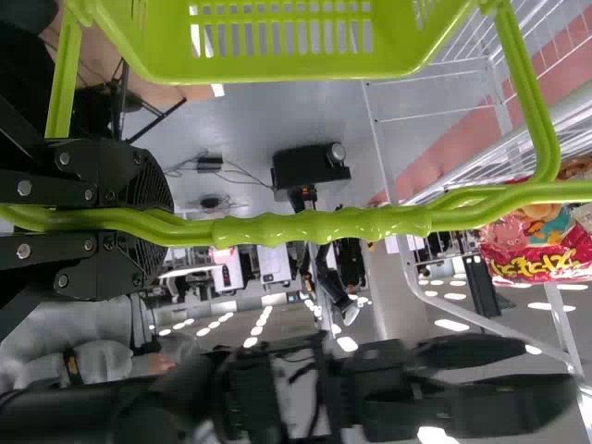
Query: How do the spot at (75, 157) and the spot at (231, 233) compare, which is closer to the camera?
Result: spot at (75, 157)
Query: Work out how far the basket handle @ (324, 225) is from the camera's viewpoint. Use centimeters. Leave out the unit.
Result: 16.2
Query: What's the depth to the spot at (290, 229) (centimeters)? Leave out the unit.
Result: 16.2
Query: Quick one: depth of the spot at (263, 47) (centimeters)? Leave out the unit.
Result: 37.1
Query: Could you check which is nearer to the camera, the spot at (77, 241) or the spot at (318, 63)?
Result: spot at (77, 241)
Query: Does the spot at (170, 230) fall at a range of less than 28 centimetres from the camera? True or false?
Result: true
